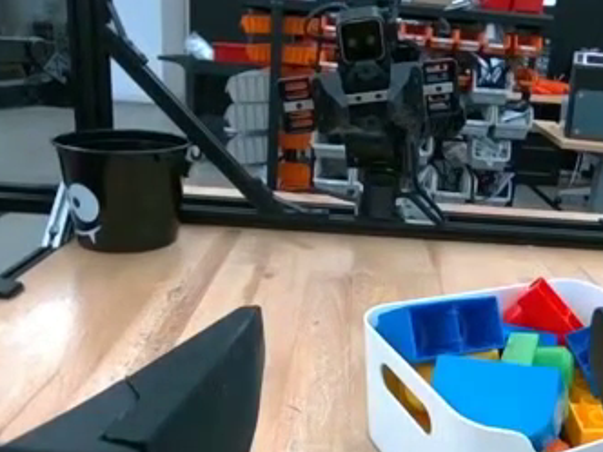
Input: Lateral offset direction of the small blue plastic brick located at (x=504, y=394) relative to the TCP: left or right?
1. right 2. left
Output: 1
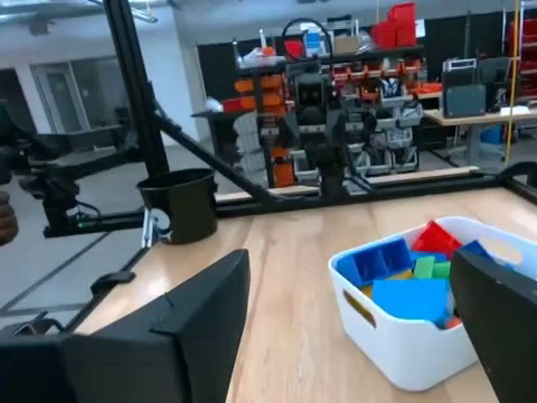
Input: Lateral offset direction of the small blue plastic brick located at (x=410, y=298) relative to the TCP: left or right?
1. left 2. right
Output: 2
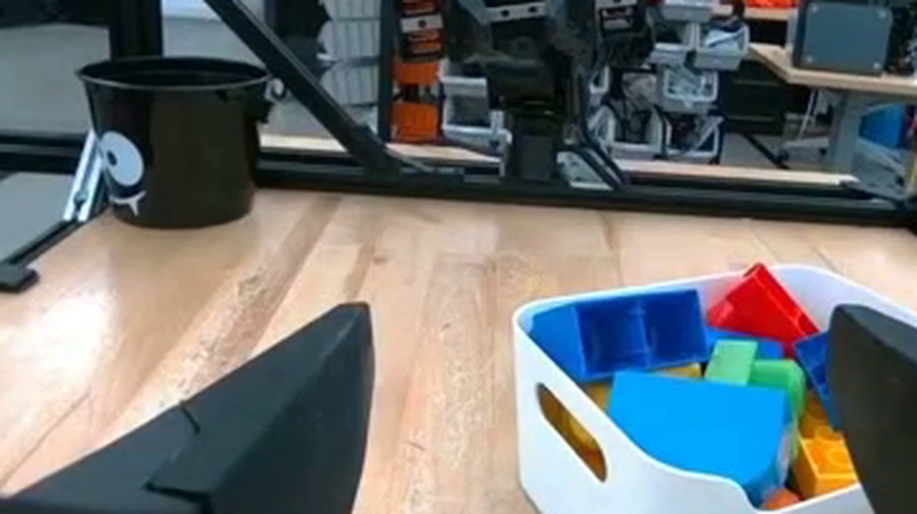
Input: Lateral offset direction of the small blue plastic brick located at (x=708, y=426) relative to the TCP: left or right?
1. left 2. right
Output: 2
